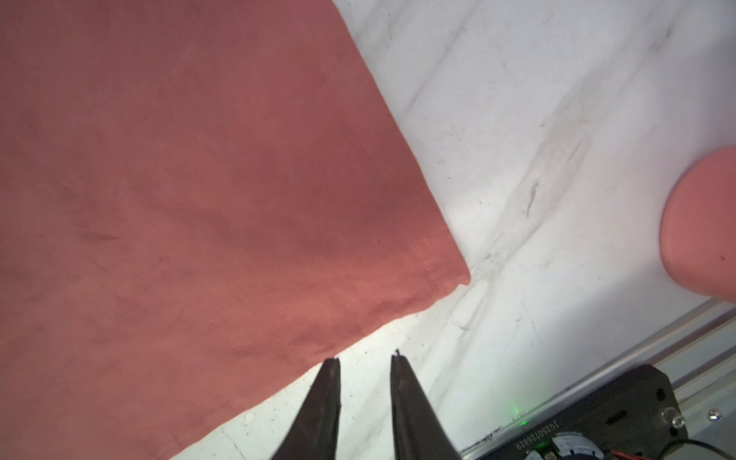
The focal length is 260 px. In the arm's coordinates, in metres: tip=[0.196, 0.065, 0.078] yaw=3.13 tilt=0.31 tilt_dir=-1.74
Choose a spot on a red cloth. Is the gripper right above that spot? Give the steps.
Red cloth: pixel (223, 229)
Going straight down, the gripper lands at: (359, 293)
Error right in the image ~ -0.078 m
Error up in the image ~ 0.040 m
Image right, in the arm's axes = (cos(yaw), sin(yaw)) = (cos(3.13), sin(3.13)) = (-1.000, 0.012)
Image up, in the arm's axes = (-sin(yaw), cos(yaw)) = (-0.012, -1.000)
Move = error right * image right + error up * image up = -0.078 * (-1.000, 0.012) + 0.040 * (-0.012, -1.000) = (0.078, -0.041) m
Goal = tip + move = (0.196, 0.065) + (0.078, -0.041) = (0.274, 0.024) m
Length of the move = sqrt(0.078**2 + (-0.041)**2) = 0.088 m
Lined up (within 0.02 m)? 0.088 >= 0.02, so no
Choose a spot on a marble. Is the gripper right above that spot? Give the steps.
Marble: pixel (558, 106)
Going straight down, the gripper lands at: (359, 293)
Error right in the image ~ 0.120 m
Error up in the image ~ 0.109 m
Image right, in the arm's axes = (cos(yaw), sin(yaw)) = (cos(3.13), sin(3.13)) = (-1.000, 0.012)
Image up, in the arm's axes = (-sin(yaw), cos(yaw)) = (-0.012, -1.000)
Move = error right * image right + error up * image up = 0.120 * (-1.000, 0.012) + 0.109 * (-0.012, -1.000) = (-0.121, -0.108) m
Goal = tip + move = (0.196, 0.065) + (-0.121, -0.108) = (0.075, -0.043) m
Length of the move = sqrt((-0.121)**2 + (-0.108)**2) = 0.162 m
Lined up (within 0.02 m)? 0.162 >= 0.02, so no
